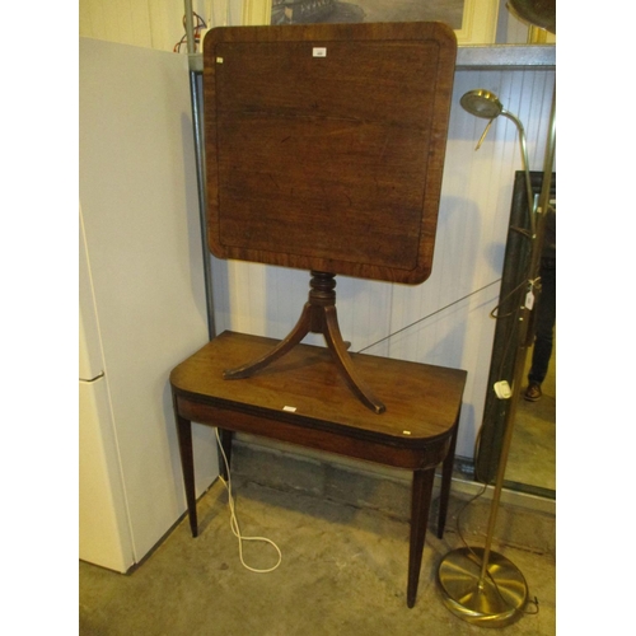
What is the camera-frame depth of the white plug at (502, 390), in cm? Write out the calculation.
Edges: (502, 380), (502, 400)
Physical span parallel to the image plane ≈ 5.3 cm
Span in pixels = 400 - 380 = 20 px
Focal length ≈ 500 px
Depth = focal length · physical span / span in pixels = 500 · 5.3 / 20 = 132.5 cm
